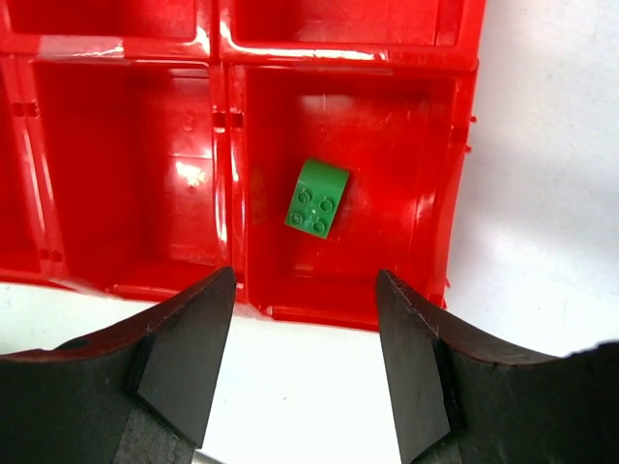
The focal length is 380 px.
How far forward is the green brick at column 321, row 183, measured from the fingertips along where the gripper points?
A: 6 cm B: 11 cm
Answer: B
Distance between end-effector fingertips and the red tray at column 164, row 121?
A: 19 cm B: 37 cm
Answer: A
